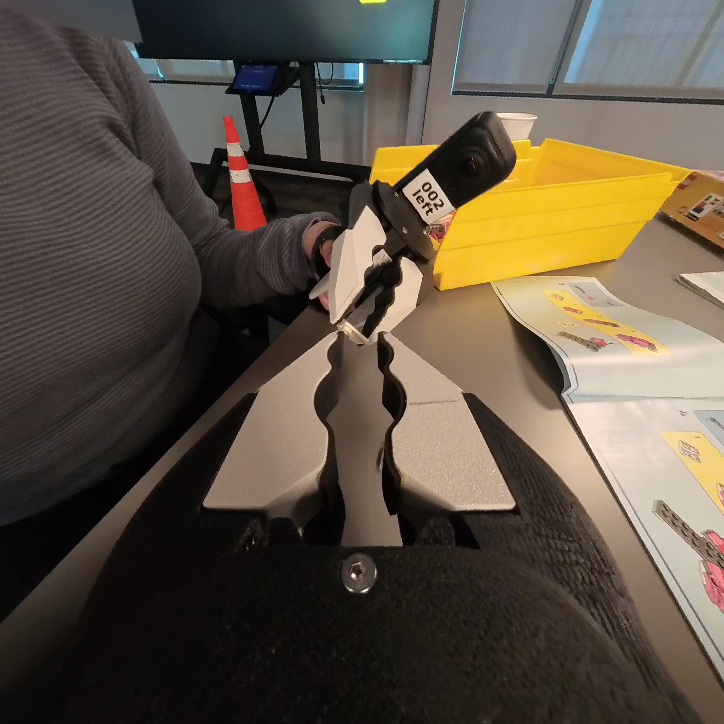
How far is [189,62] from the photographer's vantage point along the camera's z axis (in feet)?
8.987

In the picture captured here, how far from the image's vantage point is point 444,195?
23.9 centimetres

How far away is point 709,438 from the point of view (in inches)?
7.97

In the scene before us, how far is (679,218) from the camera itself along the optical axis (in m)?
0.469

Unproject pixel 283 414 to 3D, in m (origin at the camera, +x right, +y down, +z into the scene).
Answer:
(-0.023, 0.015, 0.088)

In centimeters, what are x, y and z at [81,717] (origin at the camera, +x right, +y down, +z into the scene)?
(-3.4, 4.4, 3.7)

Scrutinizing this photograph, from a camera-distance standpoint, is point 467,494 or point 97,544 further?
point 97,544

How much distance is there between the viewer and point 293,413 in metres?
0.088

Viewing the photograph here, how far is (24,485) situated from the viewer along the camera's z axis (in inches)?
9.06

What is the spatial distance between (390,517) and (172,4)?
2.309 meters

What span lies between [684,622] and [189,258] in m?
0.404

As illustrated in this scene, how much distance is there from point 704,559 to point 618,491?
0.135 ft

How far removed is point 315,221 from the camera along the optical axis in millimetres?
288

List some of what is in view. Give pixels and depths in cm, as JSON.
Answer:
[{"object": "open instruction booklet", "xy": [607, 333], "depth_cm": 25.2}, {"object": "orange cone", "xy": [241, 180], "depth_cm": 167.4}]

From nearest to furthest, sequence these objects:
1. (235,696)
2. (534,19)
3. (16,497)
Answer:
1. (235,696)
2. (16,497)
3. (534,19)

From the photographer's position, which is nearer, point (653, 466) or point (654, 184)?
point (653, 466)

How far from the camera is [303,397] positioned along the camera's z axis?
0.094m

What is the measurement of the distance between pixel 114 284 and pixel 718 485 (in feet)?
1.354
